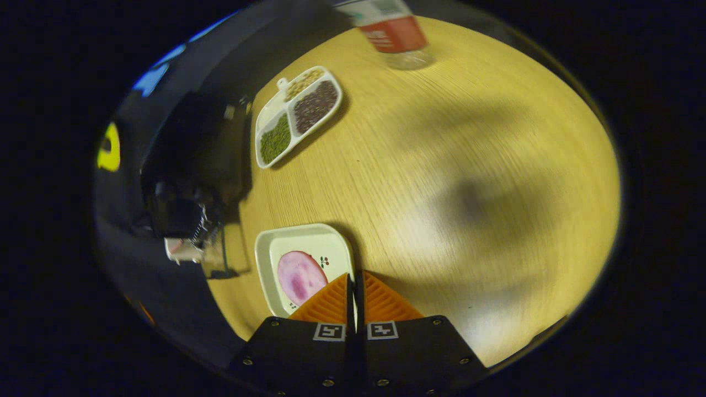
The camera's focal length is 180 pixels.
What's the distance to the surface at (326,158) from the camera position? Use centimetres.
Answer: 17.3 cm
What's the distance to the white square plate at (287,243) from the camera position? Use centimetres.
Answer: 19.8 cm
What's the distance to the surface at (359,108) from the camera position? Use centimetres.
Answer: 15.4 cm
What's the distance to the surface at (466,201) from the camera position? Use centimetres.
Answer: 10.5 cm
